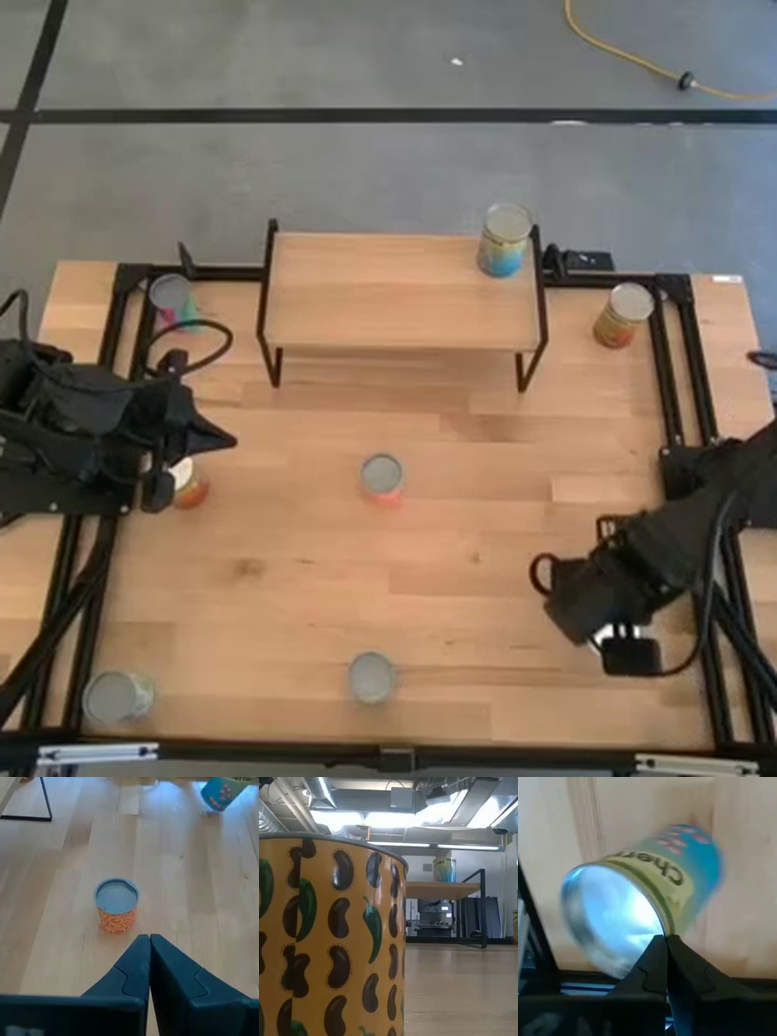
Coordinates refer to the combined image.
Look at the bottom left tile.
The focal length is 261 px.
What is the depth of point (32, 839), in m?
0.522
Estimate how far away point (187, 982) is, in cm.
6.5
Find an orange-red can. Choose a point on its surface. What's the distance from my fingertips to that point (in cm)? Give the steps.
Where the fingertips would meet: at (147, 945), depth ≈ 11.0 cm
Orange-red can: at (117, 906), depth ≈ 37.4 cm
Ahead = object depth - fingertip depth = 37.4 - 11.0 = 26.4 cm
Right of the fingertips ≈ -1.9 cm
Down from the fingertips ≈ -1.0 cm
Distance = √(ahead² + right² + down²) = √(26.4² + (-1.9)² + (-1.0)²) = 26.5 cm
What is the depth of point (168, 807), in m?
0.594
